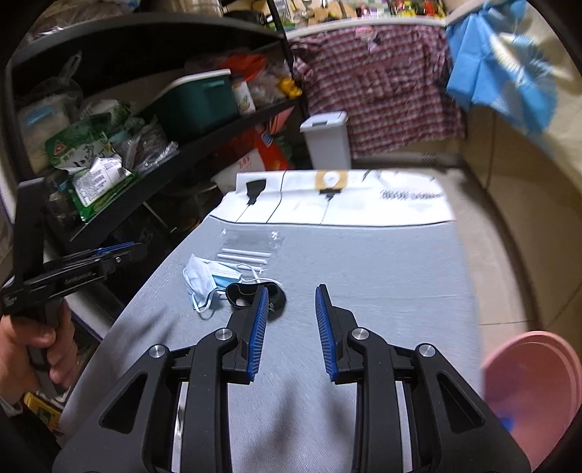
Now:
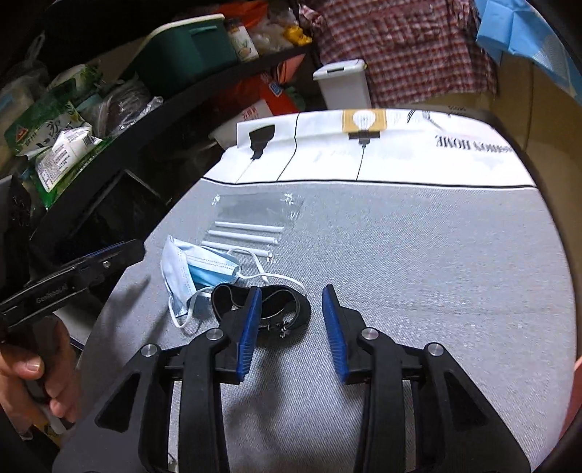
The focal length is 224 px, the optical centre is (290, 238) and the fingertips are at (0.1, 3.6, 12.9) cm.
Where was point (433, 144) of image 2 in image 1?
[378, 197]
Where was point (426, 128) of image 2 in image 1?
[375, 185]
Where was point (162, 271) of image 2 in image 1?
[187, 277]
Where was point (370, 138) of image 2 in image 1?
[334, 193]
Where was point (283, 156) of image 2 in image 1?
[272, 204]
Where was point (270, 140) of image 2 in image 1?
[262, 191]
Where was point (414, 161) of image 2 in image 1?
[363, 210]
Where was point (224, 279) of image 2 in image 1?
[234, 282]
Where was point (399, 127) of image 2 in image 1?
[355, 185]
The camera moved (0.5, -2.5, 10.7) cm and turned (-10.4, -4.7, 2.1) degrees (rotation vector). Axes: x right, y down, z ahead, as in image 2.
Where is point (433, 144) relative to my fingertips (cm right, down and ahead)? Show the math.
Same point in image 1: (378, 197)
Lens distortion: too large to triangulate
Estimated depth: about 19.9 cm
Right of the camera: about 16.1 cm
Down from the camera: about -10.6 cm
Offset = (right, down, depth) - fingertips = (16.1, -10.6, 19.9) - (0.1, 3.6, 12.9) = (16.0, -14.2, 7.0) cm
Between the fingers? no
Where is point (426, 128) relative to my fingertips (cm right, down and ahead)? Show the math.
Same point in image 1: (375, 185)
Lens distortion: too large to triangulate
Estimated depth: about 21.0 cm
Right of the camera: about 16.5 cm
Down from the camera: about -13.3 cm
Offset = (right, down, depth) - fingertips = (16.5, -13.3, 21.0) - (0.1, 3.6, 12.9) = (16.4, -16.9, 8.1) cm
Between the fingers? no
